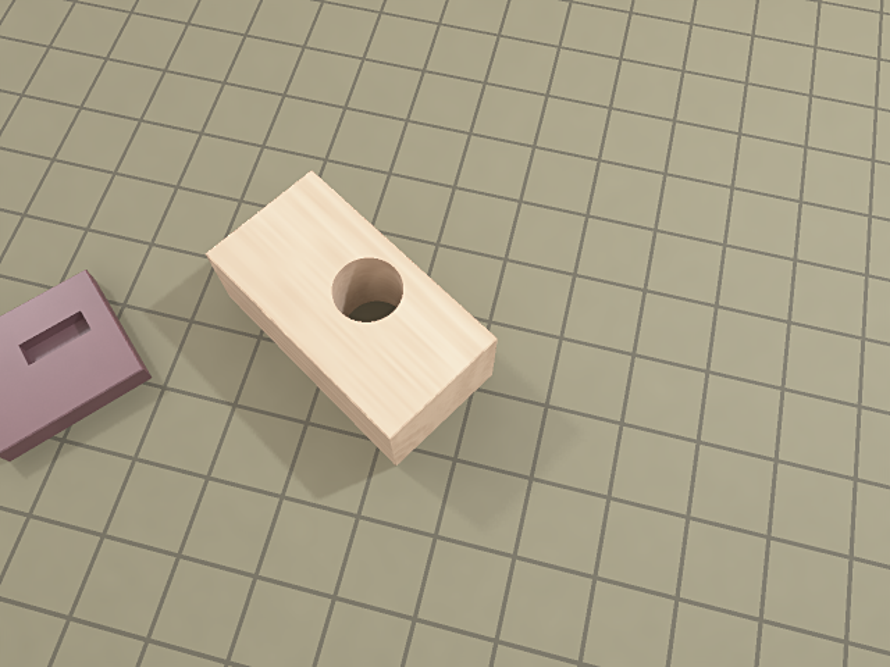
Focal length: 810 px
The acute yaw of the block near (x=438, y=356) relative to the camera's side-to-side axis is 45°.
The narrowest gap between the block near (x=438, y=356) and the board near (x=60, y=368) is 44 millimetres.
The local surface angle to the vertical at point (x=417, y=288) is 90°.
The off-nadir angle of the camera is 23°.
